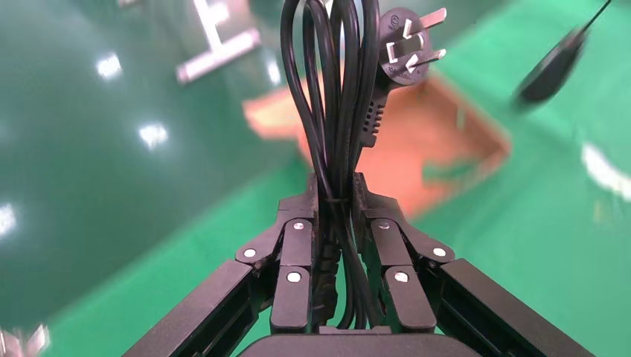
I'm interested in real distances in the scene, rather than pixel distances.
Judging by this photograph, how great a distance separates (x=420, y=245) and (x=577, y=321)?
0.412 metres

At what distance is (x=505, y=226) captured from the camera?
44.0 centimetres

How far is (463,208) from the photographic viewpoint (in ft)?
1.494

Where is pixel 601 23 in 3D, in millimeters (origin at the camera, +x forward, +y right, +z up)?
(613, 544, 304)

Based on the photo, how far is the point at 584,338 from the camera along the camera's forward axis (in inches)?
14.75

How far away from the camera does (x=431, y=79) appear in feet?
1.665

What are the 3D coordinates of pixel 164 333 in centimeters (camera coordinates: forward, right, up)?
(7.8, -3.7, -3.7)

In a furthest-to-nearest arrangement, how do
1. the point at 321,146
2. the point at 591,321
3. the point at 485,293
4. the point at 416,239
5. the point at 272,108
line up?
the point at 272,108, the point at 591,321, the point at 321,146, the point at 416,239, the point at 485,293

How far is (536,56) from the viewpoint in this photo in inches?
22.89

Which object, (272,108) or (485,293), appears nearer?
(485,293)

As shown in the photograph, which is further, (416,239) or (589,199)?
(589,199)

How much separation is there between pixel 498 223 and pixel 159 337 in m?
0.465

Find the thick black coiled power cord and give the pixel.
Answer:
[336, 89]

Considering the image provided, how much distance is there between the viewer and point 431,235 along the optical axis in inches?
17.31

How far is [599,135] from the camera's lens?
0.497m

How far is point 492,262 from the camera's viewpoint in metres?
0.419

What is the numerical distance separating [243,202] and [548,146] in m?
0.473

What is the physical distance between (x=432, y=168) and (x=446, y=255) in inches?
15.98
